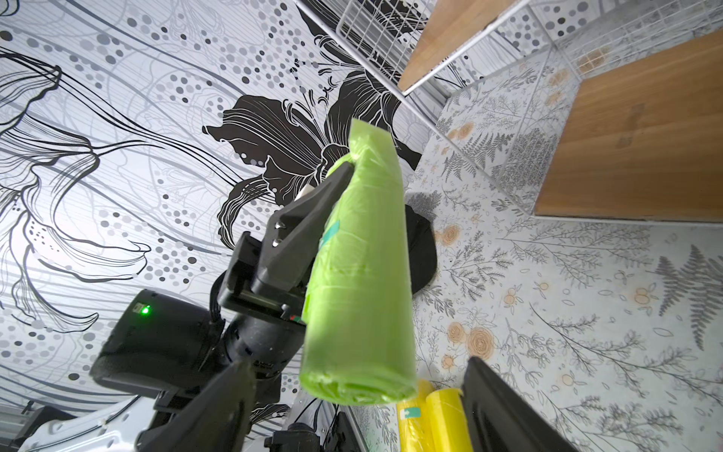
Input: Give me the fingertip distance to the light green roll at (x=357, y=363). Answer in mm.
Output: 8
